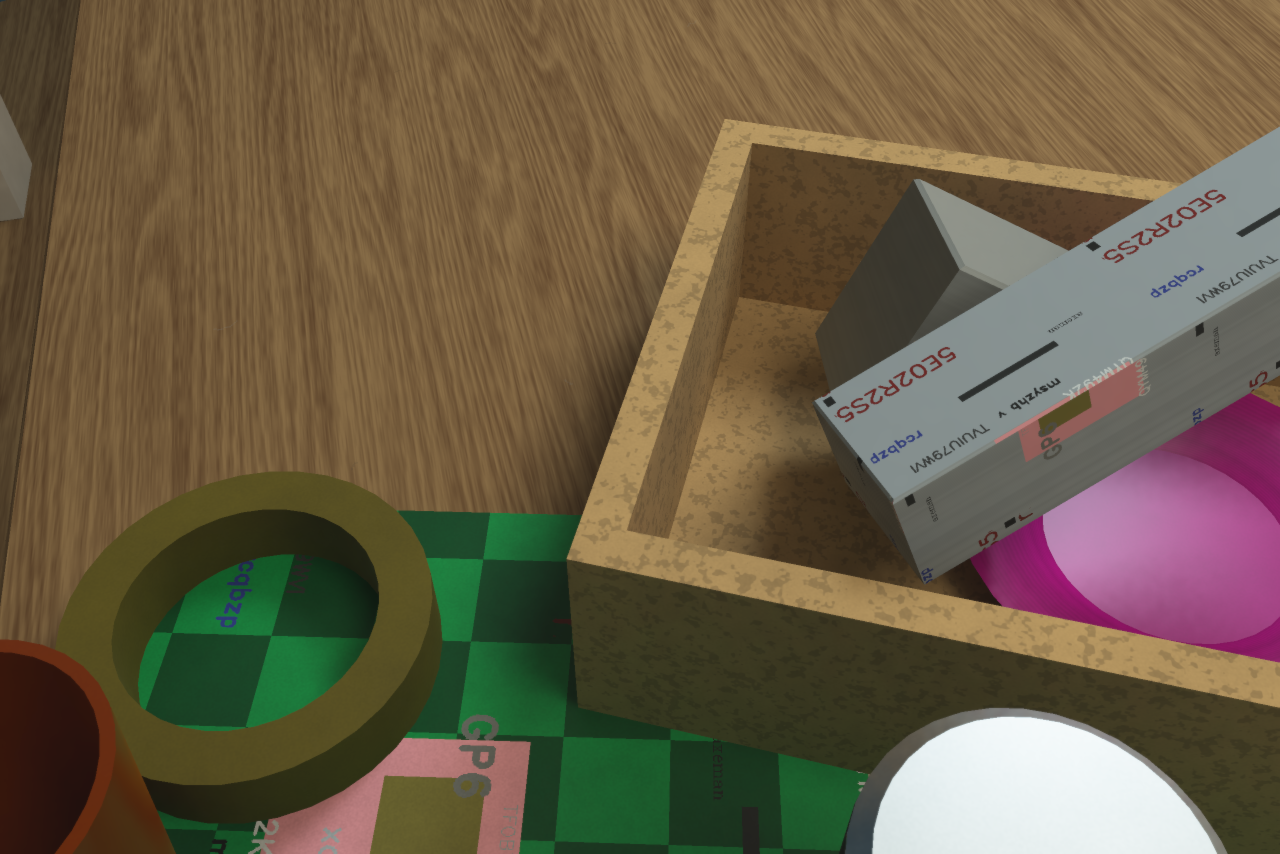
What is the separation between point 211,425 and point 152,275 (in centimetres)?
9.4

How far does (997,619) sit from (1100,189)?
7.22 inches

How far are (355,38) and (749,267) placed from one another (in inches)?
11.12

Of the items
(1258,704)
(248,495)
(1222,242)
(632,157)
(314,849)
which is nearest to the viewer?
(1258,704)

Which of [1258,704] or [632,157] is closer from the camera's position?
[1258,704]

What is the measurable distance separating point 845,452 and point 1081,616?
10.4cm

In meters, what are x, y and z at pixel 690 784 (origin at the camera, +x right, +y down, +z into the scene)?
(0.014, 0.101, 0.332)

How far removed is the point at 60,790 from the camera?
0.911 feet

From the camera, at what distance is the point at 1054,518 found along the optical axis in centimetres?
38.7

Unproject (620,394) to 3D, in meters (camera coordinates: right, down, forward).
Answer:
(-0.007, -0.012, 0.438)

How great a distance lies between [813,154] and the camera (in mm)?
410

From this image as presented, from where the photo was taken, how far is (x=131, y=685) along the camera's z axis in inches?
13.58

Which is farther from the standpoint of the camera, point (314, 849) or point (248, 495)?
point (248, 495)

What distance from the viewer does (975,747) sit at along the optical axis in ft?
0.68

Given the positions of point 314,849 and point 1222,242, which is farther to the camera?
point 314,849

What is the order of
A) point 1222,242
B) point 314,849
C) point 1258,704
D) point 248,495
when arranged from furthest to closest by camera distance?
point 248,495 → point 314,849 → point 1222,242 → point 1258,704

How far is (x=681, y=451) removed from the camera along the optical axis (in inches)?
14.87

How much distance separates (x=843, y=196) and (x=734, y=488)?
4.43 inches

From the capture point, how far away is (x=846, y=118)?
22.06 inches

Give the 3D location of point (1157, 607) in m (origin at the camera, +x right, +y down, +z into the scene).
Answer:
(0.160, 0.056, 0.364)

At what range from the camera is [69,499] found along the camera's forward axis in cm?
40.4

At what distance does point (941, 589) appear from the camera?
37.3 centimetres

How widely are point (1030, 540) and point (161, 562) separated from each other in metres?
0.27
